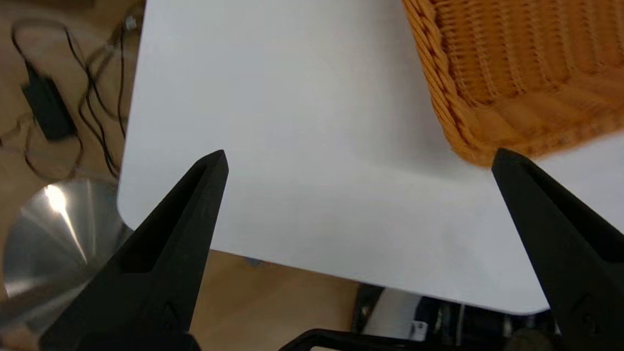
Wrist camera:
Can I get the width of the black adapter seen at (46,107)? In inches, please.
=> 3.8 in
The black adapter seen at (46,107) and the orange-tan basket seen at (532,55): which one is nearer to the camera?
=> the orange-tan basket
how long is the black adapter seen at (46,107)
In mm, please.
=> 261 mm
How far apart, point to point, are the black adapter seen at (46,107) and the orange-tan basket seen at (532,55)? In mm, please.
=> 1301 mm
